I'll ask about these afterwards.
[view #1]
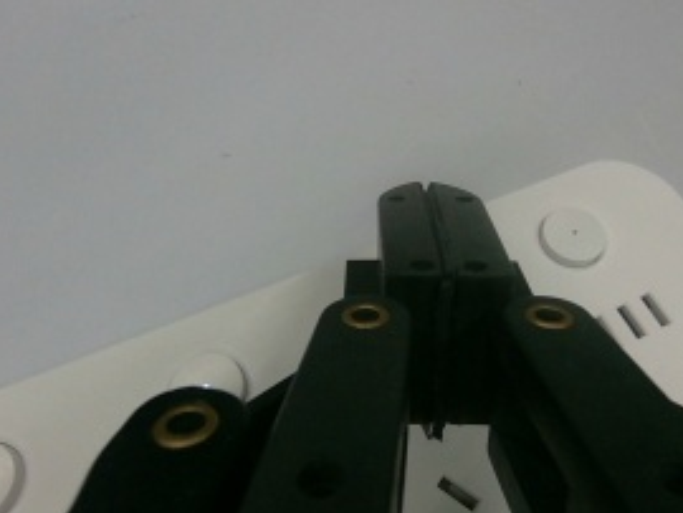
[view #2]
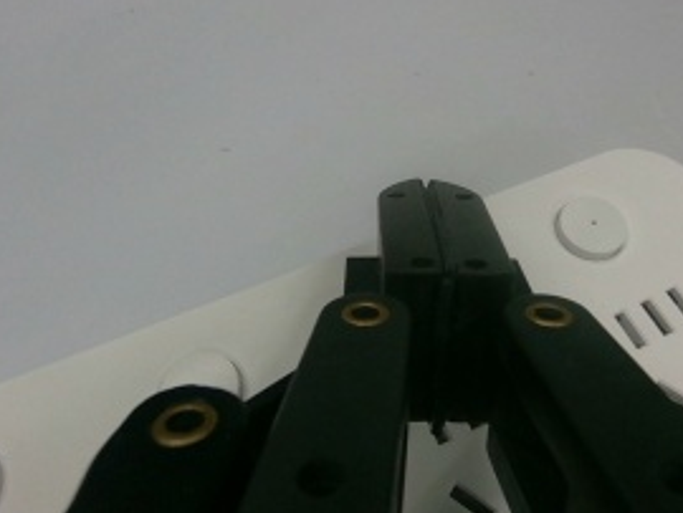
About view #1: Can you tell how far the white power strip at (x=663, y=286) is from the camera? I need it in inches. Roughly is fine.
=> The white power strip at (x=663, y=286) has a depth from the camera of 5 in.
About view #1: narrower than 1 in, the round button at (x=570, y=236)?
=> Yep.
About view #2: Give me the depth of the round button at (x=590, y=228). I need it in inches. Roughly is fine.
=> The camera depth at the round button at (x=590, y=228) is 5 in.
